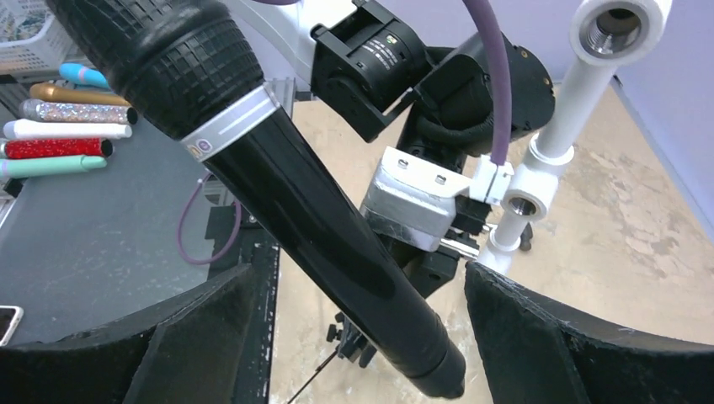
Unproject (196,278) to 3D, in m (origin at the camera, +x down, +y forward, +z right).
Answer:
(0.113, 0.580, -0.266)

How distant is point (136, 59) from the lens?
3.66 inches

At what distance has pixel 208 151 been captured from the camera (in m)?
0.108

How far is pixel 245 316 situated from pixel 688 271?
2.288 ft

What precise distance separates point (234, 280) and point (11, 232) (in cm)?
77.8

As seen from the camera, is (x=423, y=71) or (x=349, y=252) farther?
(x=423, y=71)

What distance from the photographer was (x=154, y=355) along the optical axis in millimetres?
75

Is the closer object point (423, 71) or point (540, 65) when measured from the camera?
point (540, 65)

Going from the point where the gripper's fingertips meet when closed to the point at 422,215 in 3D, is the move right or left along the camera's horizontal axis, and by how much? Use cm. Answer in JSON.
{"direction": "right", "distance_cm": 2.9}

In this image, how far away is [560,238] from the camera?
1.969ft

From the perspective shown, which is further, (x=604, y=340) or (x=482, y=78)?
(x=482, y=78)

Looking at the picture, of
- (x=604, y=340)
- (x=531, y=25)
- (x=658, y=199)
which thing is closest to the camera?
(x=604, y=340)

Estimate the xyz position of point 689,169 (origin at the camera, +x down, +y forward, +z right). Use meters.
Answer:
(-0.067, 0.650, 0.586)

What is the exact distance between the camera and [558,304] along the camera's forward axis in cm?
9.9

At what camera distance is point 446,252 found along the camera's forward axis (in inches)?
8.53

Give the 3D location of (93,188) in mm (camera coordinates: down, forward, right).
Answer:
(-36, 687, -513)

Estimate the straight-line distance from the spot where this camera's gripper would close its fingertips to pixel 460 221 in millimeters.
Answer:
56

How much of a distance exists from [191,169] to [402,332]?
0.660 meters

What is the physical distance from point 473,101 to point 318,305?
422 millimetres

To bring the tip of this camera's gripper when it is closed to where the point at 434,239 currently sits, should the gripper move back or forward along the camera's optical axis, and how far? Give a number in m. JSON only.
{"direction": "forward", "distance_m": 0.025}

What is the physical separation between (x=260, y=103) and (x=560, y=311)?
10.0 cm

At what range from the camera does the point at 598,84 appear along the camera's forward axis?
220 millimetres

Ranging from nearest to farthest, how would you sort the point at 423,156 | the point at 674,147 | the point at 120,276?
the point at 423,156, the point at 120,276, the point at 674,147

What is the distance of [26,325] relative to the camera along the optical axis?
54.7 cm

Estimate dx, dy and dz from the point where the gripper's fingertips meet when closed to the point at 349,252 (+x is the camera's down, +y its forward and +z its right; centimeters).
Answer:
(-0.9, -1.3, -0.4)

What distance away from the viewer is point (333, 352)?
503 mm

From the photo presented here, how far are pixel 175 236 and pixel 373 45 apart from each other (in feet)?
1.702
